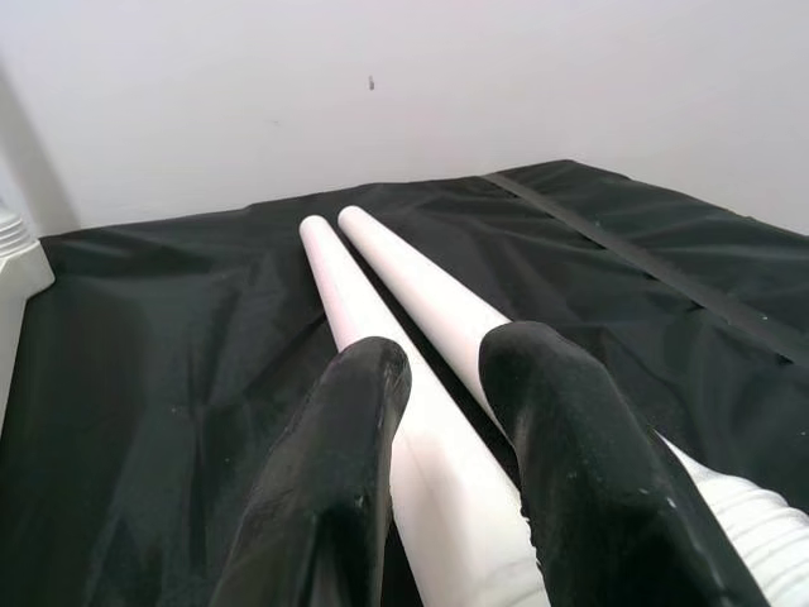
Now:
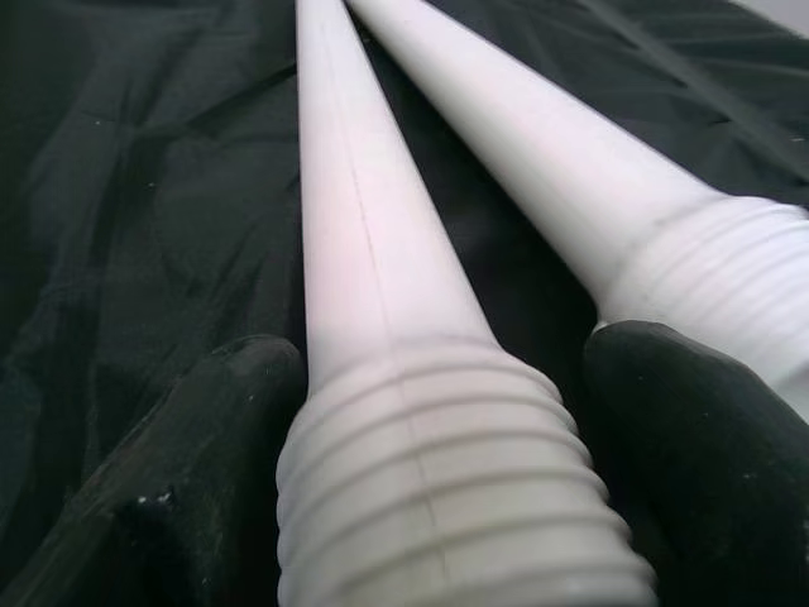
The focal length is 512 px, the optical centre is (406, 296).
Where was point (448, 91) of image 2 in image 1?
[451, 342]
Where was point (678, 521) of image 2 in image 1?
on the gripper
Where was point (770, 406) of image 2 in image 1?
on the gripper
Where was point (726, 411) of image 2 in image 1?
on the gripper
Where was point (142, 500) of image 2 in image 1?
on the gripper
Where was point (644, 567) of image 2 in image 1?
on the gripper
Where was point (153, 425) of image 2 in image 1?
on the gripper
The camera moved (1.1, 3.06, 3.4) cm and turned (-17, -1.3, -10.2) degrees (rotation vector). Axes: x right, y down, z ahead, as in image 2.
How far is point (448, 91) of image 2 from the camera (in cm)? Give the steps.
Same point in image 1: (451, 342)
Lens distortion: small
With the camera's turn undone = (451, 342) rotated by (17, 1.3, 10.2) degrees = (468, 198)
Parallax in y = 198 − 91 = 107 px
Pixels from centre = 198 − 296 = -98 px
Depth = (focal length × move down − pixels from centre × move ahead) / parallax = (512 × 3.06 − (-98) × 3.4) / 107 = (1566.72 − (-333.2)) / 107 = 1899.92 / 107 = 17.8 cm
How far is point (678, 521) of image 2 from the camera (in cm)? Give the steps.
Same point in image 1: it moves with the camera, so can't triangulate
Estimated depth ≈ 6.8 cm
